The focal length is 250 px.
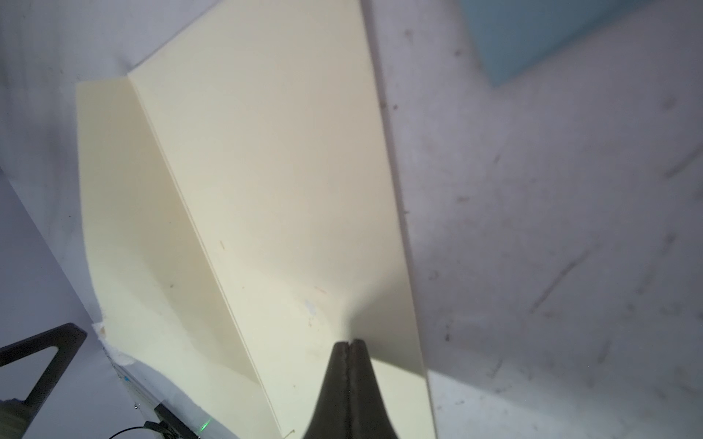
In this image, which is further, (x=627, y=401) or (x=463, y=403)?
(x=463, y=403)

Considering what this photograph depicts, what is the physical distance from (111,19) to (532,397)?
198mm

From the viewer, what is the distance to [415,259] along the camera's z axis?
0.076 meters

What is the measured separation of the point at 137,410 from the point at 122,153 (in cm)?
73.6

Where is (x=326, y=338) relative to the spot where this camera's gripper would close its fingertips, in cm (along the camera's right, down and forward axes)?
(-1.0, 0.0, 1.2)

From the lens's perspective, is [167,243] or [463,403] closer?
[463,403]

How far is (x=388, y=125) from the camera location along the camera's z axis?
0.063m

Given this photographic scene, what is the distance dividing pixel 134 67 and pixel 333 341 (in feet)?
0.444

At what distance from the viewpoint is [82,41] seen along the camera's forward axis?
115mm

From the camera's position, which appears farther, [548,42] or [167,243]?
[167,243]

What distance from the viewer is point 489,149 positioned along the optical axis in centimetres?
5.6

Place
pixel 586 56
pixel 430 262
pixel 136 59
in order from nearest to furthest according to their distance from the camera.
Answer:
pixel 586 56
pixel 430 262
pixel 136 59

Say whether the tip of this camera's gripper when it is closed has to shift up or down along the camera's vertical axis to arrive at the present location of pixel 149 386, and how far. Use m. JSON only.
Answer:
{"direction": "down", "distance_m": 0.213}

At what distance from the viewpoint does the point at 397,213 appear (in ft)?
0.237

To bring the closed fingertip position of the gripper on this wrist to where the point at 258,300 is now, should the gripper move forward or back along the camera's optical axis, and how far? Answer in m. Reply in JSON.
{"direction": "forward", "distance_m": 0.024}

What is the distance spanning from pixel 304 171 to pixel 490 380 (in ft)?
0.282

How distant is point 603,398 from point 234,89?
0.132m

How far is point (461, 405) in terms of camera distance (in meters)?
0.088

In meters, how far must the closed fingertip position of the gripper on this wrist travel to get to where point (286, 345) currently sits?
0.043

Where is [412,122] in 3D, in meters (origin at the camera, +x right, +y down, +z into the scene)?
(0.016, -0.021, 0.061)

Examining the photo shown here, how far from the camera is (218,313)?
0.436ft

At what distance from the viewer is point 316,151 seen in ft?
0.239

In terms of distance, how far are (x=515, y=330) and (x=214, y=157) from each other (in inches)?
4.47

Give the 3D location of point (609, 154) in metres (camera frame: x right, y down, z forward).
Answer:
(0.050, -0.011, 0.047)

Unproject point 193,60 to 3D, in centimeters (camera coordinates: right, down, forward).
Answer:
(-5.2, -4.8, 8.3)

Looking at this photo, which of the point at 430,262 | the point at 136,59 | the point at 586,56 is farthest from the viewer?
the point at 136,59

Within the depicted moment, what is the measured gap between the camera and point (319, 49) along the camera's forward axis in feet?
0.201
